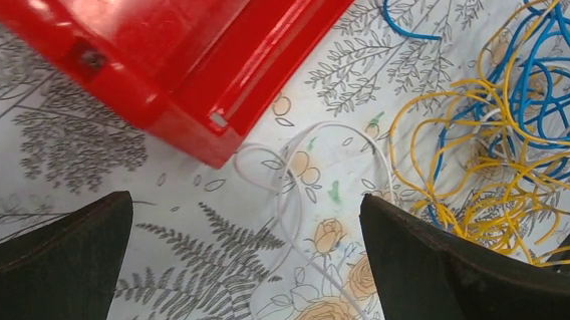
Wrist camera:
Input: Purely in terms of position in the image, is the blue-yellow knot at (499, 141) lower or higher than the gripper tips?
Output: higher
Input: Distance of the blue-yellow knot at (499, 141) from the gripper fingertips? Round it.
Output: 15 cm
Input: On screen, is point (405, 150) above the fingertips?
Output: yes
